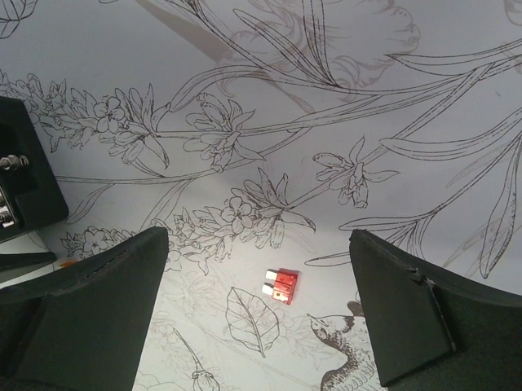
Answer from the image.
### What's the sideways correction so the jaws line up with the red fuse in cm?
Right by 1.9 centimetres.

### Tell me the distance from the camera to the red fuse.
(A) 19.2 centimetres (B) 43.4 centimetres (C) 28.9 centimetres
(A) 19.2 centimetres

